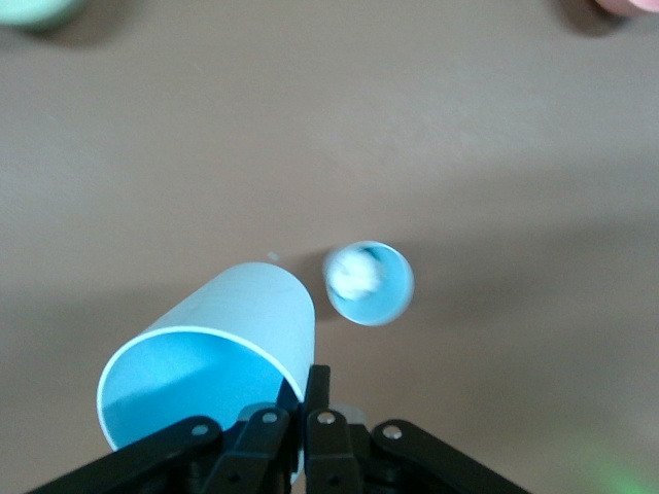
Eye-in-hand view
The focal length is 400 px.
### Any idea how far the scrap cup @ (x=368, y=281) is from the held cup @ (x=206, y=369), in cm? A rough figure will do. Don't use digits.
Twenty-five centimetres

### How far is the held cup @ (x=206, y=369) from where the picture was taken, in cm? A rough figure will do. Don't use digits.
Nineteen centimetres

### What's the distance to the scrap cup @ (x=368, y=281) from the camera position, in cm? A rough figure will do. Don't use digits.
Forty-two centimetres

### Estimate the distance from the camera to pixel (x=439, y=198). Report lengths in cm. A rough figure will do. Don't use digits.
Forty-five centimetres

### Which is farther out, pixel (x=463, y=358) or pixel (x=341, y=94)?
Pixel (x=463, y=358)

### distance from camera to pixel (x=387, y=211), in cm? A rough figure will do. Don't use digits.
Forty-four centimetres

### Camera-to-pixel (x=560, y=265) range, in cm? A rough figure will do. Don't use digits.
Forty-nine centimetres

